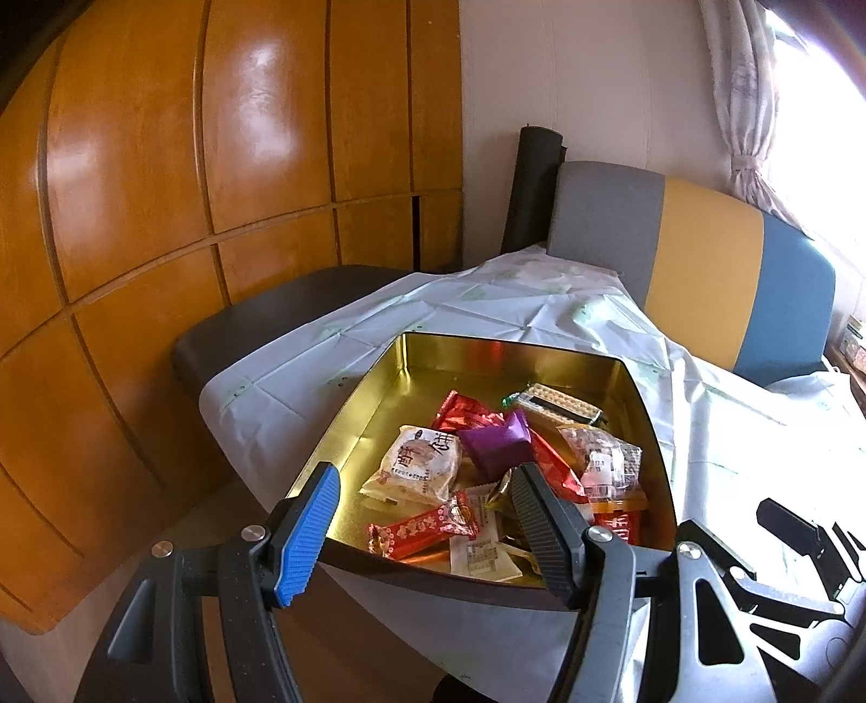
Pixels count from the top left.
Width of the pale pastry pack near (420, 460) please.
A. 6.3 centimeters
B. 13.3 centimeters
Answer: A
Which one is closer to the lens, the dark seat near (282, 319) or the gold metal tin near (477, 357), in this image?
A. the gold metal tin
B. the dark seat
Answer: A
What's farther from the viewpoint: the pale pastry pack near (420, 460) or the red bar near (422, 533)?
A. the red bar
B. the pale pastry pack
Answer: B
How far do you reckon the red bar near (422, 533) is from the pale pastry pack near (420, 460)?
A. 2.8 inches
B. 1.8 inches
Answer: A
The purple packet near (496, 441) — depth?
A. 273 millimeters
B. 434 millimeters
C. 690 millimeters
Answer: A
